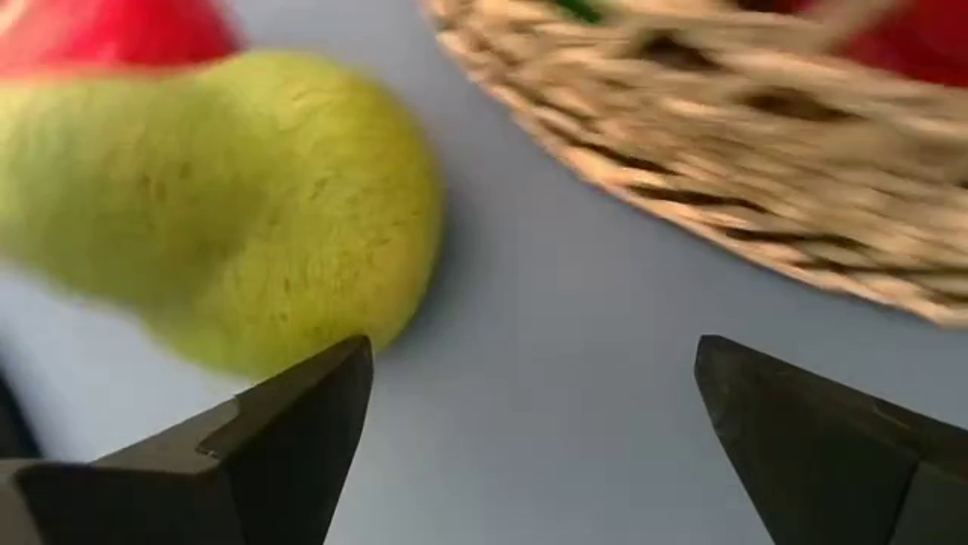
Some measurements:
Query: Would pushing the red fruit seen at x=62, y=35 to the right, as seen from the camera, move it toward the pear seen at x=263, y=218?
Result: yes
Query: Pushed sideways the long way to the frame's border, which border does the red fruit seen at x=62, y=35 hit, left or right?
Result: right
